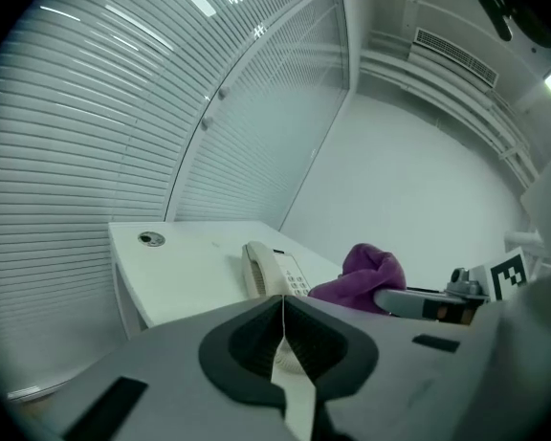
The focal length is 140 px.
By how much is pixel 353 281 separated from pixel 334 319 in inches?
3.97

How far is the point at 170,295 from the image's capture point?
203 mm

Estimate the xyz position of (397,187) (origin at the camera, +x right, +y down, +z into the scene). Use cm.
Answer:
(116.6, -33.4, 110.6)

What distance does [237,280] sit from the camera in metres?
0.33

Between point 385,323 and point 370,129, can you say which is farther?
point 370,129

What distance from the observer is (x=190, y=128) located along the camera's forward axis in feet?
1.17

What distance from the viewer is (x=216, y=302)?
0.24m

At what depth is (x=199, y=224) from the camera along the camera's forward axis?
52.5 centimetres

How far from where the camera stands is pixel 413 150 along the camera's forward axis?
3.426ft

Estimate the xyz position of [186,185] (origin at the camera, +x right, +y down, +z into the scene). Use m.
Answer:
(-0.303, -0.120, 0.446)

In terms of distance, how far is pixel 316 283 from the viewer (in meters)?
0.48

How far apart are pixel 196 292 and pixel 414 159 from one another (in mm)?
1923

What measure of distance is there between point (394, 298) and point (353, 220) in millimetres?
1288

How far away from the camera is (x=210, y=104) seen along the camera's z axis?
34.5 cm

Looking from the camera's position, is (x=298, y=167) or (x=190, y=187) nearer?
(x=190, y=187)

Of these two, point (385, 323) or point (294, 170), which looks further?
point (294, 170)

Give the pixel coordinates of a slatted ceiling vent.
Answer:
(456, 56)

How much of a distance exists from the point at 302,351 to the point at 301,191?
1.39 meters
